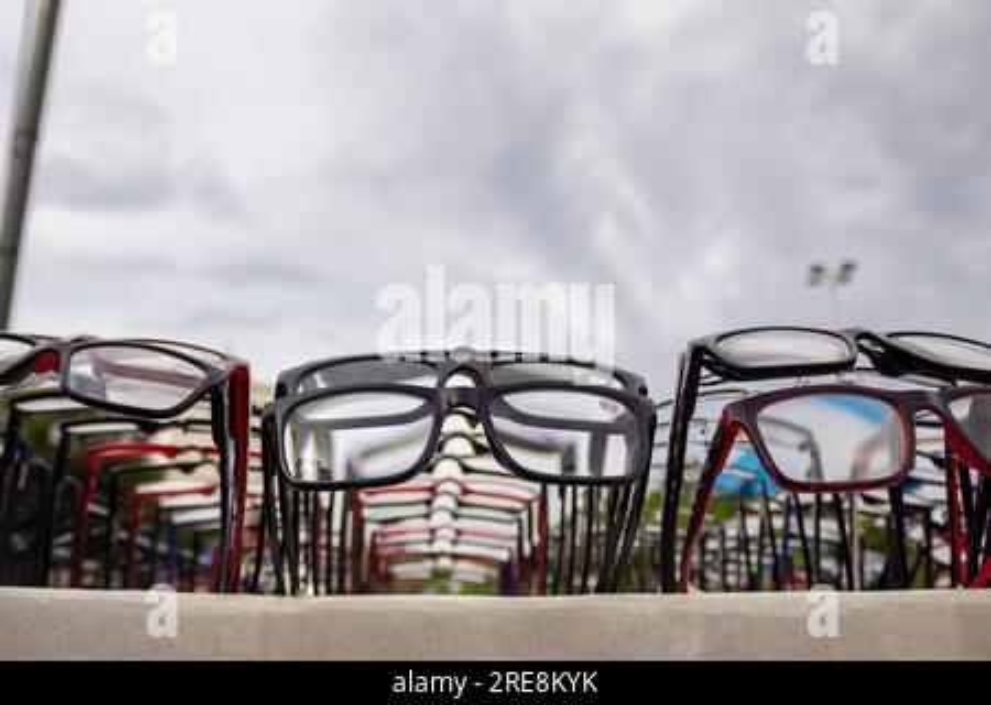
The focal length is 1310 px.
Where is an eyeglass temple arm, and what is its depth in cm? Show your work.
Pixel: (705, 494)
Edges: (681, 591), (725, 421)
Apparent size = √((725 − 681)² + (591 − 421)²) = 176 px
True size ≈ 6.2 cm
Distance from the camera = focal length × true size / apparent size = 1310 × 6.2 / 176 = 46.1 cm
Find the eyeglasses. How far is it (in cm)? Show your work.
Pixel: (419, 397)
Edges: (265, 415), (652, 419)
Apparent size = √((652 − 265)² + (419 − 415)²) = 387 px
True size ≈ 14.3 cm
Distance from the camera = focal length × true size / apparent size = 1310 × 14.3 / 387 = 48.4 cm
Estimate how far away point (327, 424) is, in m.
0.476
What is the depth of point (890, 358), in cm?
47.4
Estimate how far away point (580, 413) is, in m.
0.489
